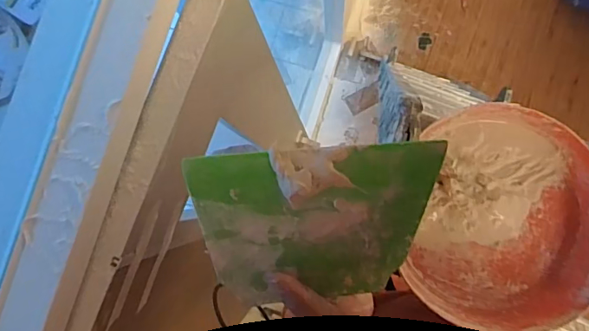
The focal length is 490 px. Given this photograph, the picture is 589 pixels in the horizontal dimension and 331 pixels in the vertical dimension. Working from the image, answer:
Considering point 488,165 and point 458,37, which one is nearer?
point 488,165

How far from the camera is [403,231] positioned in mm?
358

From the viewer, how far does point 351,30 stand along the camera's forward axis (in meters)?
2.604

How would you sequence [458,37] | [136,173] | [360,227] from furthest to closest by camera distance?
[458,37] > [136,173] > [360,227]

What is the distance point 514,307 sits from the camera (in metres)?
0.482

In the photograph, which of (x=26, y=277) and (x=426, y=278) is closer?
(x=26, y=277)

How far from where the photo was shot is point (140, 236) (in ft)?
1.662

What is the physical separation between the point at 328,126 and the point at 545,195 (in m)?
2.134

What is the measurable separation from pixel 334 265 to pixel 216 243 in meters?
0.091

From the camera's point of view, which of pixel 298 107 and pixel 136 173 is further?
pixel 298 107

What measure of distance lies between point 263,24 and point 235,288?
7.736ft

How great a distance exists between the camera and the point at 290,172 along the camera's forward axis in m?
0.308

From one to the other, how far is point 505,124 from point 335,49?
219.2 centimetres

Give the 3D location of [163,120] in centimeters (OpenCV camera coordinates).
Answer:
(-12.9, -4.5, 47.9)

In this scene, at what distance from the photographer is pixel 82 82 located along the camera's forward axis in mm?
435

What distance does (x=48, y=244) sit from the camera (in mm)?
432

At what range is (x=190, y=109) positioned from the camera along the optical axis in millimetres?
501

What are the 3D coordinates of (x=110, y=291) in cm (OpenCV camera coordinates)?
(-18.3, 12.6, 48.6)

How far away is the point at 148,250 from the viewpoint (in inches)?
21.32

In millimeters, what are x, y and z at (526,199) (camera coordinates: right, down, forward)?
(234, 34, 492)

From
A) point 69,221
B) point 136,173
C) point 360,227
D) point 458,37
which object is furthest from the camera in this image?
point 458,37

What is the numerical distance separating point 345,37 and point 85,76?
2.267 metres

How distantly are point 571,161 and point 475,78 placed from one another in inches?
87.67
